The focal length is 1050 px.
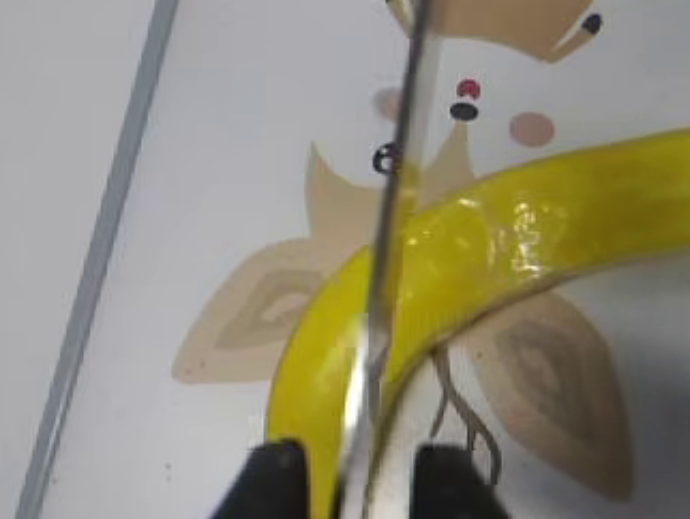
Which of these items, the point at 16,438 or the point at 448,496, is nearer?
the point at 448,496

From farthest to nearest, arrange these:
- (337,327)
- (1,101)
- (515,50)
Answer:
(1,101) > (515,50) > (337,327)

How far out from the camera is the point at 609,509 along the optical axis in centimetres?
29.0

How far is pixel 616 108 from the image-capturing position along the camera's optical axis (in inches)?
11.81

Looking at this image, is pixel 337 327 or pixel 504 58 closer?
pixel 337 327

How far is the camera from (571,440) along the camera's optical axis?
11.57 inches

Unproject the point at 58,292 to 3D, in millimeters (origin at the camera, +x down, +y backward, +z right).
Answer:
(11, -335, -91)

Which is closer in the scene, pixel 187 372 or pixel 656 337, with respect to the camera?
pixel 656 337

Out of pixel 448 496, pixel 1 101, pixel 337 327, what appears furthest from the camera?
pixel 1 101

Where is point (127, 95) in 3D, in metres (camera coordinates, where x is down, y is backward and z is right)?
(-0.052, -0.335, -0.070)

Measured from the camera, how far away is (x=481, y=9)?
0.311 m

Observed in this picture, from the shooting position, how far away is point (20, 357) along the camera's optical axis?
13.28 inches

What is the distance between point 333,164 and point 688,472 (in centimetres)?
13.3

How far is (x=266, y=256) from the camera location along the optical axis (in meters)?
0.319

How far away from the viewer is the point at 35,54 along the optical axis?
1.134ft

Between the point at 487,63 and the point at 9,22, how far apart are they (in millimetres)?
159

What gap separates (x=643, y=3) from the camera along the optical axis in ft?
0.988

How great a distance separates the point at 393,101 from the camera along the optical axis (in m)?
0.315

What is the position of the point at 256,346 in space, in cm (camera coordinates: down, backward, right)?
(2.6, -31.8, -2.7)

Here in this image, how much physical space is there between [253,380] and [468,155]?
0.093 meters

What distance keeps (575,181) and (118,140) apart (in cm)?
14.6

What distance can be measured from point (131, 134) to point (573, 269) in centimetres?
14.7

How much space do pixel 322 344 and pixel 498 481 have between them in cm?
6.6
